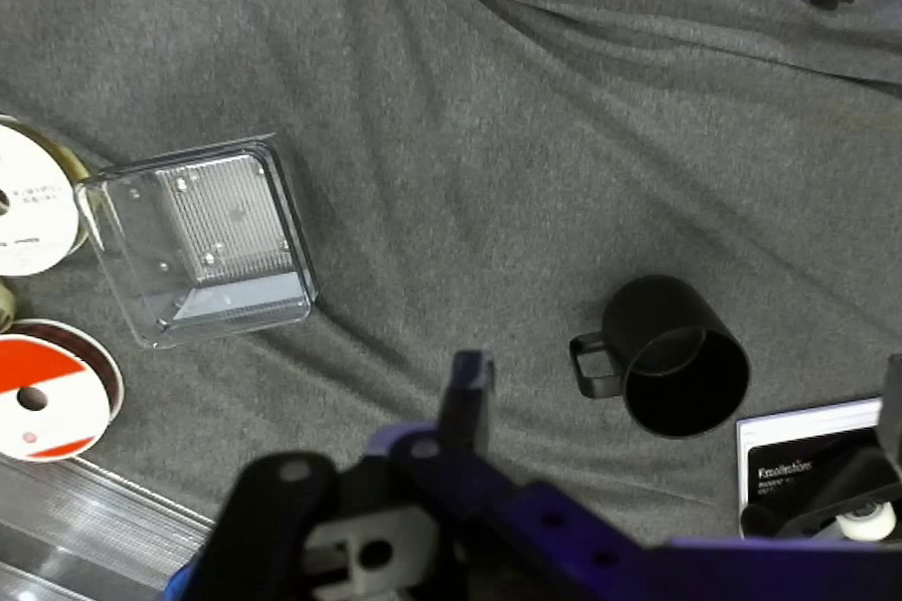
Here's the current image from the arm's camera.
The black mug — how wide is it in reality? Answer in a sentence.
The estimated width of the black mug is 11.3 centimeters.
